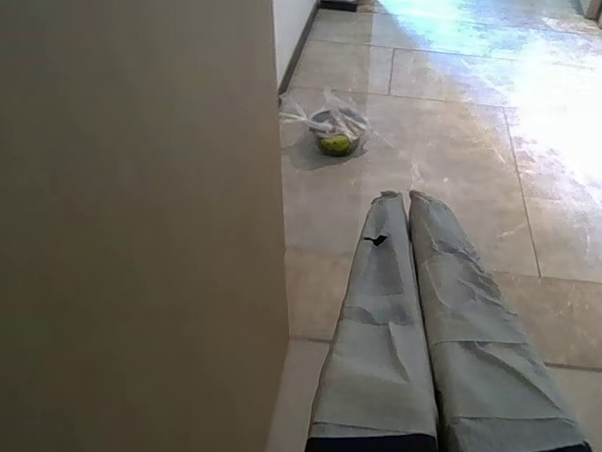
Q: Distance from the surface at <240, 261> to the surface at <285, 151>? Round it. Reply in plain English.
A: The surface at <285, 151> and the surface at <240, 261> are 1.0 m apart.
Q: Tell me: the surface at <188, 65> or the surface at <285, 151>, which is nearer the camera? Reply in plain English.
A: Of the surface at <188, 65> and the surface at <285, 151>, nearest the camera position is the surface at <188, 65>.
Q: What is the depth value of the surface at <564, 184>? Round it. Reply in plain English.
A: The surface at <564, 184> sits 1.5 m from the camera.
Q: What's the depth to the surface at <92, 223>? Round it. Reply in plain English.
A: The camera sees the surface at <92, 223> at a depth of 0.3 m.
